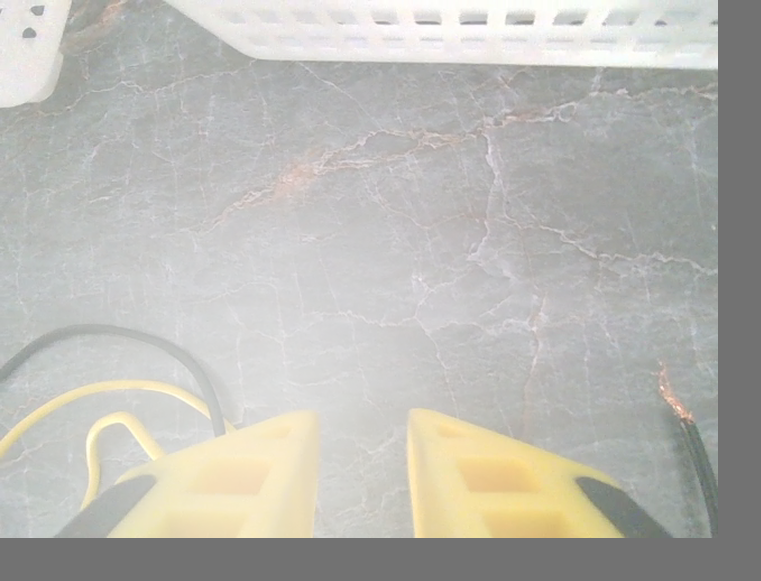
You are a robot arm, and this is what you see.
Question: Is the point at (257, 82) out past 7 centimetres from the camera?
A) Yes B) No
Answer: A

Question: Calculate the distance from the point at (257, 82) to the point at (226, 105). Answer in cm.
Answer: 1.4 centimetres

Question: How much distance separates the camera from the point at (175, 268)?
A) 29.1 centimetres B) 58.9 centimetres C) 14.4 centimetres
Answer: C

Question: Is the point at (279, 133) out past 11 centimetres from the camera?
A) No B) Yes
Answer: B

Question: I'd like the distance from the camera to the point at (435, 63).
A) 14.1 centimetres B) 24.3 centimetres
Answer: A

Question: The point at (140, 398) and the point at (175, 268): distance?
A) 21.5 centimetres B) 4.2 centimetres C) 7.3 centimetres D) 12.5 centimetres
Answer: B

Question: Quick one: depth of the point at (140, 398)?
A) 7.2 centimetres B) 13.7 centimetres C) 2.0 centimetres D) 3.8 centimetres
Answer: B

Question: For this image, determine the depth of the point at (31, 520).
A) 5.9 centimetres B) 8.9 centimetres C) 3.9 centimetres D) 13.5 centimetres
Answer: D

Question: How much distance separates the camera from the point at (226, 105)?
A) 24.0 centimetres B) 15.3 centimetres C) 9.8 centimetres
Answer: B

